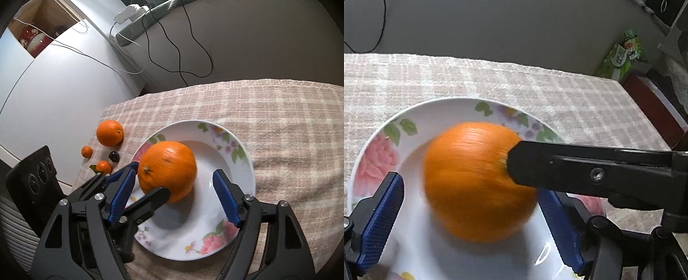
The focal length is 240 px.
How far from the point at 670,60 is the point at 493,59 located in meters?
1.002

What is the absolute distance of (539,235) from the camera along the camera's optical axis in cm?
16.9

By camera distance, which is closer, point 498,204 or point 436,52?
point 498,204

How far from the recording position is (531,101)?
0.287m

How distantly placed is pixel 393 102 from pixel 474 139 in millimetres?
122

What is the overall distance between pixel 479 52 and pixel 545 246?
561 millimetres

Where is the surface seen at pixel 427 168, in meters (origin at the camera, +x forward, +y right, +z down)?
(0.119, -0.047, 0.016)

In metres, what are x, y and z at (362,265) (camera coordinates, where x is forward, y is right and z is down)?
(0.059, -0.048, 0.045)

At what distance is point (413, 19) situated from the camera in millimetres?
452

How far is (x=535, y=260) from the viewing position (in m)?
0.153

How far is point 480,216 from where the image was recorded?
0.112 meters

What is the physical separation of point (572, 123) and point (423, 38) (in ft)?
1.402

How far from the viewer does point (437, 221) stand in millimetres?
144

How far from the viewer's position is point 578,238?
2.95 inches

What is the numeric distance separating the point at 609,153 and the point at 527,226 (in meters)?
0.114

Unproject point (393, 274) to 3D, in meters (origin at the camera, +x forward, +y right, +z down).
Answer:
(0.093, -0.057, 0.070)

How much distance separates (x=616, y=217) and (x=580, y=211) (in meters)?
0.160

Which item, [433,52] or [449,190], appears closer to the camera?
[449,190]

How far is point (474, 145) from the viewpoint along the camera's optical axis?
0.118 metres

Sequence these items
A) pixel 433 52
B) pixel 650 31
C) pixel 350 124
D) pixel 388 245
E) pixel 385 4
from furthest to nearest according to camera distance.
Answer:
1. pixel 650 31
2. pixel 433 52
3. pixel 385 4
4. pixel 350 124
5. pixel 388 245

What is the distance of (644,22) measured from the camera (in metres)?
0.798

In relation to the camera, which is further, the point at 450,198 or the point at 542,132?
the point at 542,132

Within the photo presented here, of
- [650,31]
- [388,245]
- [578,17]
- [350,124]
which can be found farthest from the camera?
[650,31]
